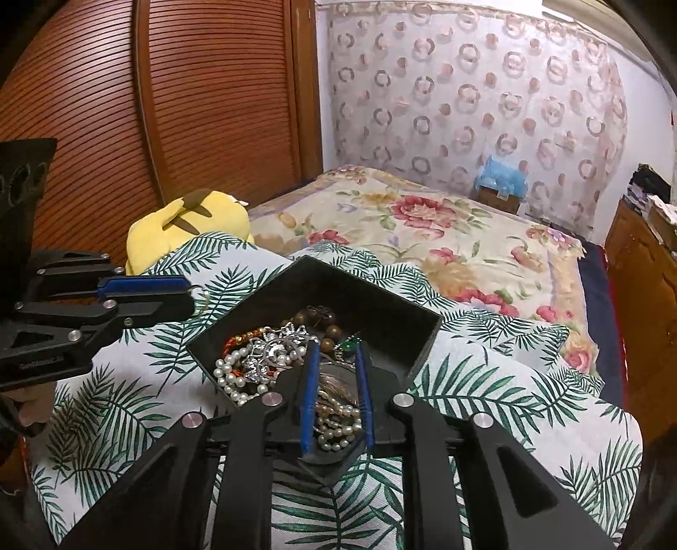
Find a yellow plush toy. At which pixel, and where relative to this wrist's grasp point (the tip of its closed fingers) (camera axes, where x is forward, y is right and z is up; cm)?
(190, 228), offset (45.6, -38.0, 18.3)

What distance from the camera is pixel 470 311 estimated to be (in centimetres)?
56.9

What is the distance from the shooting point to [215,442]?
6.2cm

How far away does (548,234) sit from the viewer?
87.0cm

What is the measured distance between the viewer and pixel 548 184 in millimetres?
1270

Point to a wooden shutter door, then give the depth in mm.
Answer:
(190, 105), 628 mm

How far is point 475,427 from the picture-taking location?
0.061m

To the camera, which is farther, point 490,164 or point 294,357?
point 490,164

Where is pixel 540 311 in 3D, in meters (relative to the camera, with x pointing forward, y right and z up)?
(0.572, 0.574, -0.072)

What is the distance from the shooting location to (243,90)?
0.771m

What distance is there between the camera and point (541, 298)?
61.0cm

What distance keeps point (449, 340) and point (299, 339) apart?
0.130m

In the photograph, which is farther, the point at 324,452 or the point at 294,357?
the point at 294,357

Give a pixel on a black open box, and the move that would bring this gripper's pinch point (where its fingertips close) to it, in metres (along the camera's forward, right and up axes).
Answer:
(372, 304), offset (0.068, 0.025, 0.022)

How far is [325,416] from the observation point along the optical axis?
158 mm

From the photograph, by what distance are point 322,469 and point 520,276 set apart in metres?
0.831

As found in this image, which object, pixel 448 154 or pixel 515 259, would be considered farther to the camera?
pixel 448 154

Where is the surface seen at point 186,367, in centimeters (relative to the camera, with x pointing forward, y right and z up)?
(20.5, -14.0, -7.7)

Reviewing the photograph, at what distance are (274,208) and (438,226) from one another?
0.618 metres

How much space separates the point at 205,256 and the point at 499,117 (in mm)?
1912
